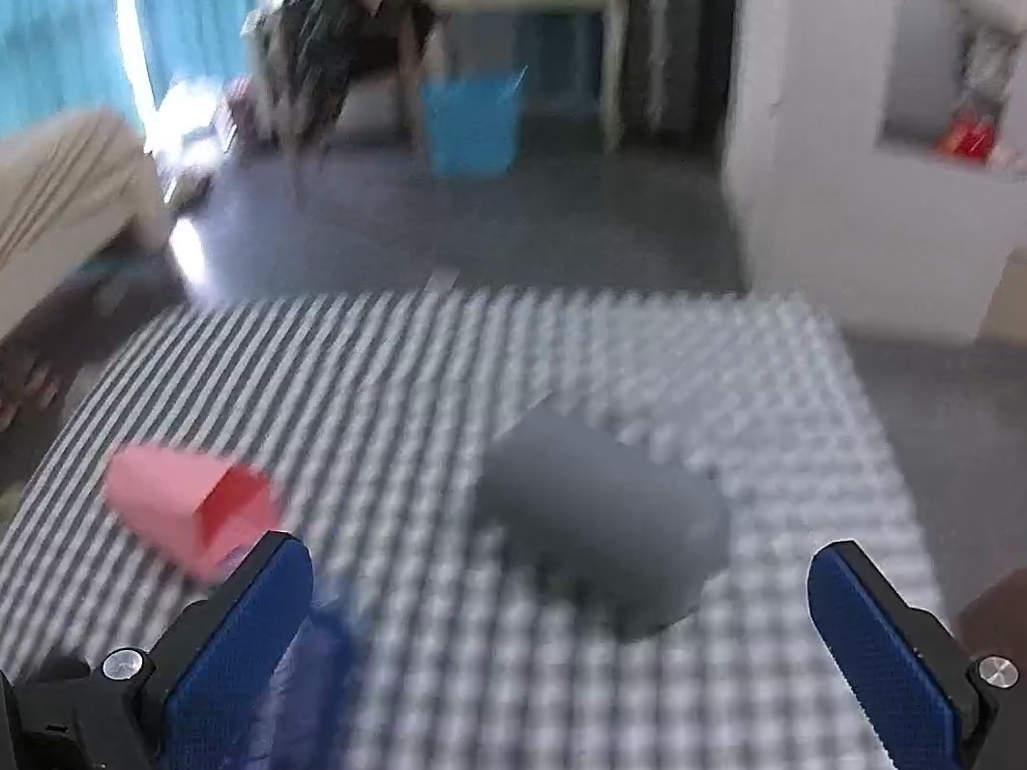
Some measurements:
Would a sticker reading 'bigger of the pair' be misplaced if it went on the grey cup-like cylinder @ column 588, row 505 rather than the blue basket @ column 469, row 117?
Yes
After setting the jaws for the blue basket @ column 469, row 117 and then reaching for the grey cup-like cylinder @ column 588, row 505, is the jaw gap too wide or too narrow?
Too wide
